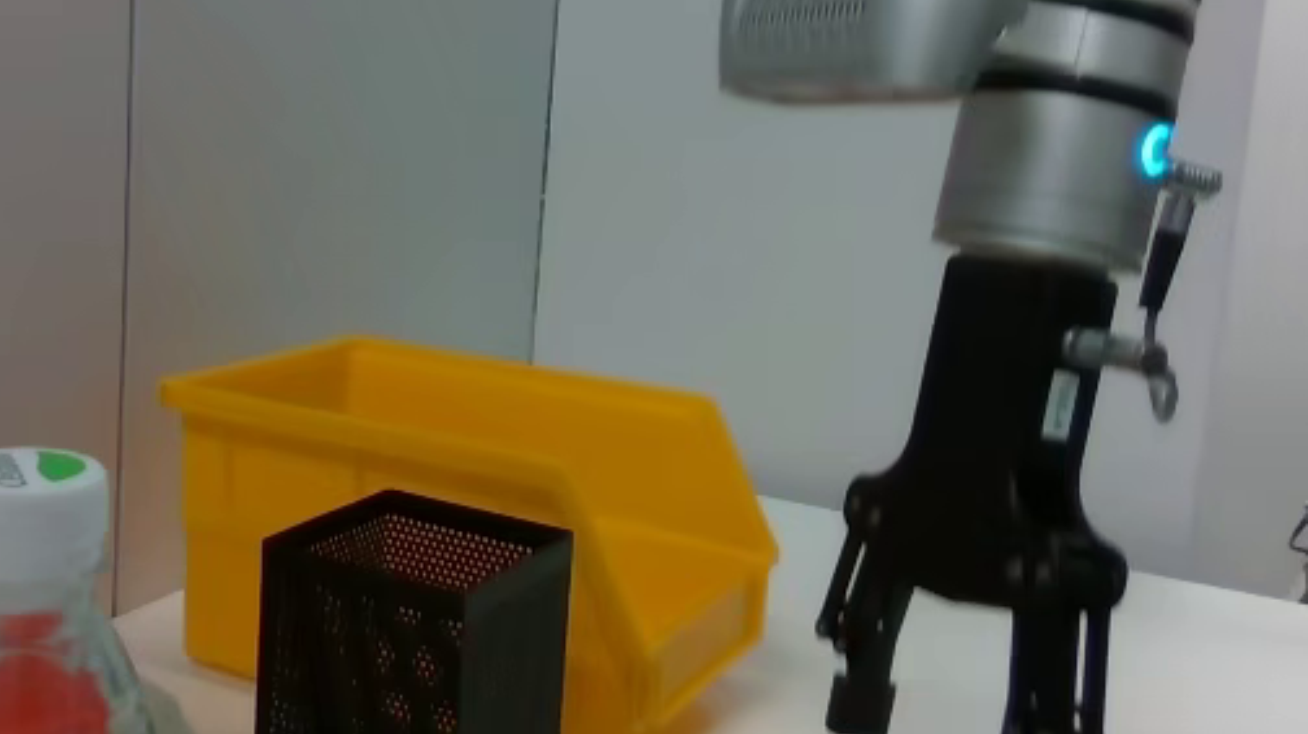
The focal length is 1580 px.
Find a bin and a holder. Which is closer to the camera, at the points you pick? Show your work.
Bin: pixel (478, 491), depth: about 56.3 cm
Holder: pixel (403, 724), depth: about 45.7 cm
Comparison: 45.7 < 56.3
Closer: holder
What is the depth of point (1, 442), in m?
0.626
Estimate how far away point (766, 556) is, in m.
0.646
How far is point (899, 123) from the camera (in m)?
0.931
